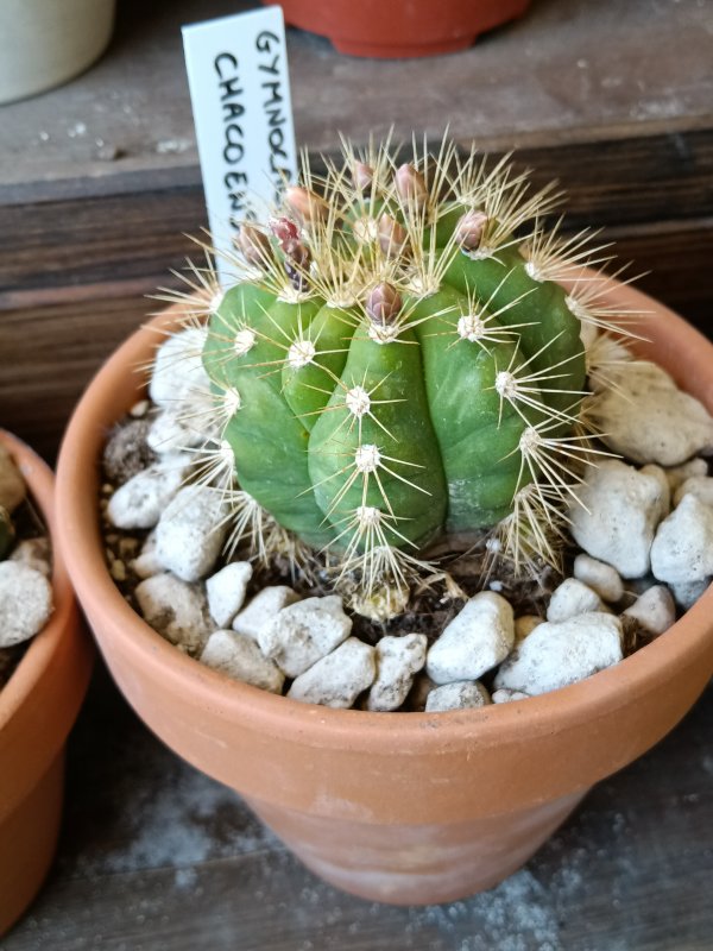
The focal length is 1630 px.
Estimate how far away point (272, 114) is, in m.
0.33
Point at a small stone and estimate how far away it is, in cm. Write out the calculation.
Pixel: (562, 654)
Edges: (494, 682), (620, 628)
Size in the image = sqrt((620 - 494)^2 + (682 - 628)^2) = 137 px
Real size ≈ 2.5 cm
Distance from the camera = focal length * real size / size in the image = 1630 * 2.5 / 137 = 29.7 cm
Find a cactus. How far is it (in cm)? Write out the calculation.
Pixel: (403, 367)
Edges: (371, 613), (446, 143)
Size in the image = sqrt((446 - 371)^2 + (613 - 143)^2) = 476 px
Real size ≈ 8.3 cm
Distance from the camera = focal length * real size / size in the image = 1630 * 8.3 / 476 = 28.4 cm
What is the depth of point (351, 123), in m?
0.38
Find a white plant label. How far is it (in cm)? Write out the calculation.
Pixel: (240, 118)
Edges: (233, 282), (240, 13)
Size in the image = sqrt((240 - 233)^2 + (282 - 13)^2) = 269 px
Real size ≈ 5.4 cm
Distance from the camera = focal length * real size / size in the image = 1630 * 5.4 / 269 = 32.7 cm
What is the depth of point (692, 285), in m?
0.40
